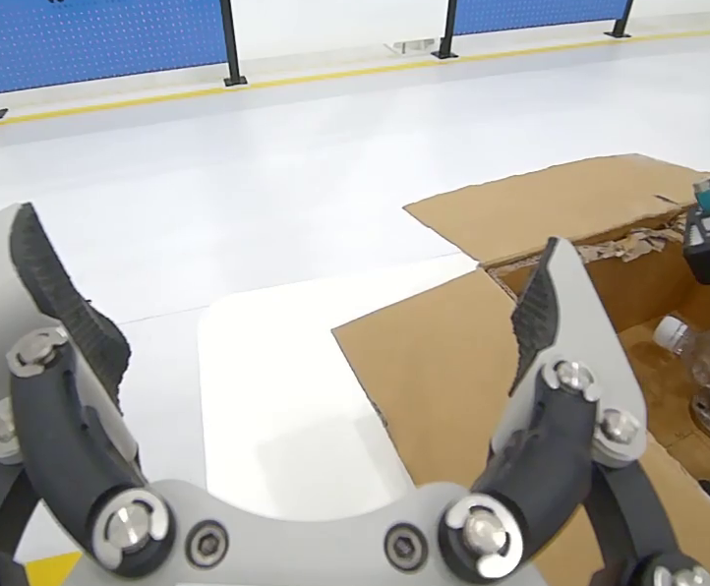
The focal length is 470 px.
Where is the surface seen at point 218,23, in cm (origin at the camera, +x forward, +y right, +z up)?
(239.0, -75.7, 151.3)

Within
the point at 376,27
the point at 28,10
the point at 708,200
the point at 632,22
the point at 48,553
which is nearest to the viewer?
the point at 708,200

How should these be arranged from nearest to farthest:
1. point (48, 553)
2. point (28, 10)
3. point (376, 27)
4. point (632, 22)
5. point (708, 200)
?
point (708, 200) → point (48, 553) → point (28, 10) → point (376, 27) → point (632, 22)

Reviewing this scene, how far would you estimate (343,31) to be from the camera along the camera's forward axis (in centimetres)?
264.3

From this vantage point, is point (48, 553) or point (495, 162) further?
point (495, 162)

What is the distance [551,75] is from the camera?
9.385ft

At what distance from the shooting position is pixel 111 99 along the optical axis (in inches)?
97.96

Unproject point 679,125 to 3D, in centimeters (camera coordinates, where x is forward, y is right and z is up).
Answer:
(240.9, 165.2, 84.7)

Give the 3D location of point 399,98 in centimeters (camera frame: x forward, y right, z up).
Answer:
(256.6, 26.1, 108.9)

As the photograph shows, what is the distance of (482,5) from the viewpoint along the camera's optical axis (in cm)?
283.3

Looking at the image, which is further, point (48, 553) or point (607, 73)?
point (607, 73)

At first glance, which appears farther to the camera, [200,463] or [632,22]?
[632,22]

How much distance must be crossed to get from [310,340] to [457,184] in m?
1.044

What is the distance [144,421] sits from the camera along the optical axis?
1109mm

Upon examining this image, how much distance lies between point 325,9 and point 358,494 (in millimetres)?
2556

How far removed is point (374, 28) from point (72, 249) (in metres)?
2.181

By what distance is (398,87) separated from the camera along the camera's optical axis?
2669mm

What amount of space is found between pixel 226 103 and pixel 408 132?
40.74 inches

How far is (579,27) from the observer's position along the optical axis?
11.441 feet

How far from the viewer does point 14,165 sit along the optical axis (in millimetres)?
1912

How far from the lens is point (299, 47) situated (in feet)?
8.605

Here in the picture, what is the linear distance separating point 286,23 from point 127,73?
0.971 m
